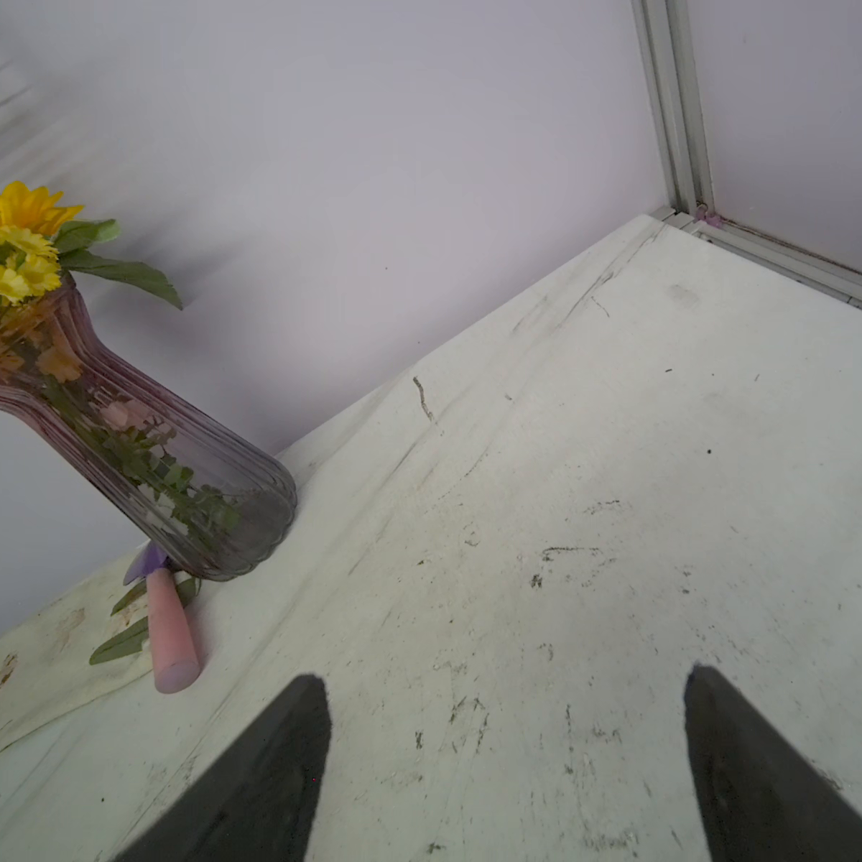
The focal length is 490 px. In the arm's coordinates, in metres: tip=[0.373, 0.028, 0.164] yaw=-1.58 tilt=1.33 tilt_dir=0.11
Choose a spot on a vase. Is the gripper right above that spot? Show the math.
Vase: at (203, 492)
Going straight down, the gripper lands at: (668, 836)
Offset right in the picture ≈ -0.264 m
Offset up in the picture ≈ 0.191 m
Picture right, in the arm's axes = (cos(yaw), sin(yaw)) = (cos(-1.58), sin(-1.58)) = (-0.009, -1.000)
Picture up, in the arm's axes = (-sin(yaw), cos(yaw)) = (1.000, -0.009)
Move = offset right × picture right + offset up × picture up = -0.264 × (-0.009, -1.000) + 0.191 × (1.000, -0.009) = (0.193, 0.262) m
Goal = tip + move = (0.373, 0.028) + (0.193, 0.262) = (0.566, 0.290) m
Distance to move = √(0.193² + 0.262²) = 0.325 m
Lined up (within 0.02 m)? 0.325 ≥ 0.02, so no
